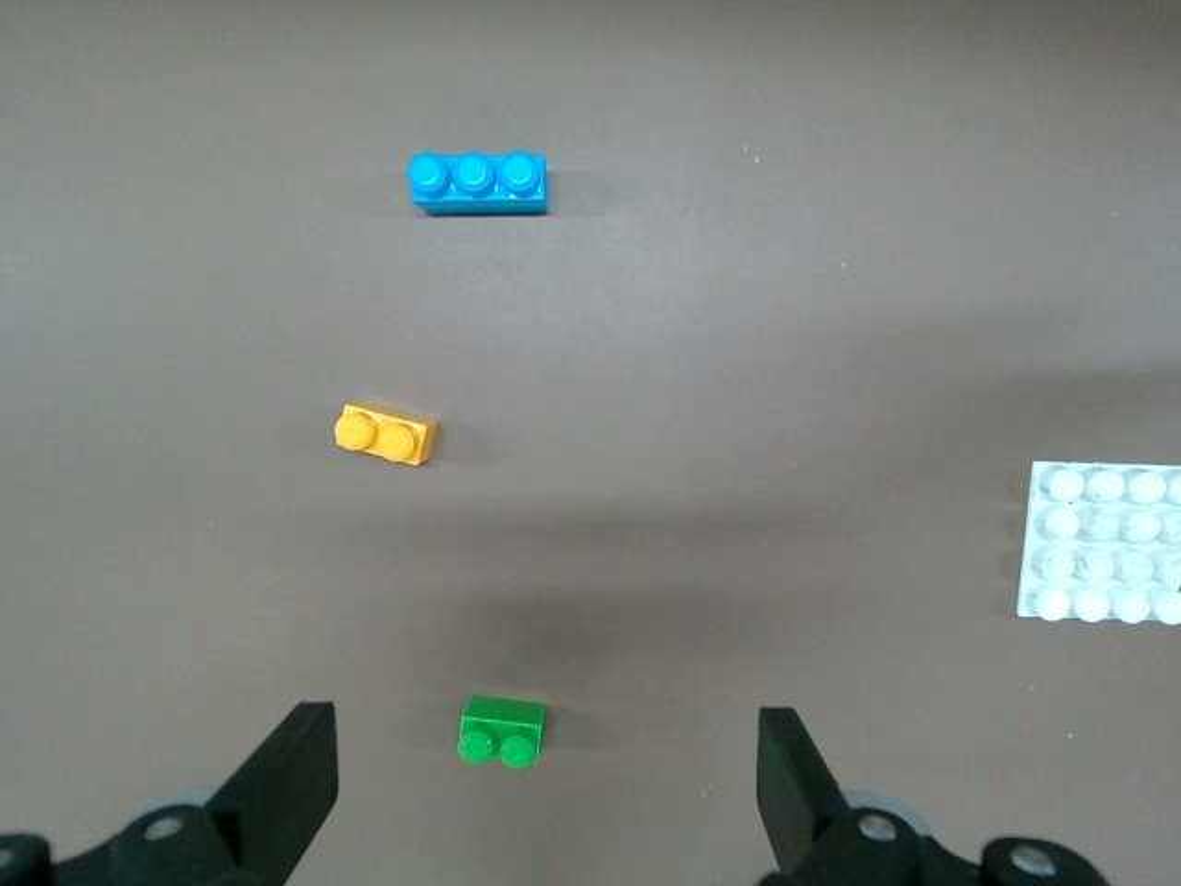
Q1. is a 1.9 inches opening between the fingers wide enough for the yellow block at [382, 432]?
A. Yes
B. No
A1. A

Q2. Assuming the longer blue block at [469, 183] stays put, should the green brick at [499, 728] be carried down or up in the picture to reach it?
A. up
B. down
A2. A

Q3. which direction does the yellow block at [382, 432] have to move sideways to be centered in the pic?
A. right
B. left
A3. A

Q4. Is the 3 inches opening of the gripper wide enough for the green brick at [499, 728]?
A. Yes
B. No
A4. A

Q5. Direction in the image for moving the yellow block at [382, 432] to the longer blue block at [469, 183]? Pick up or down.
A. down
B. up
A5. B

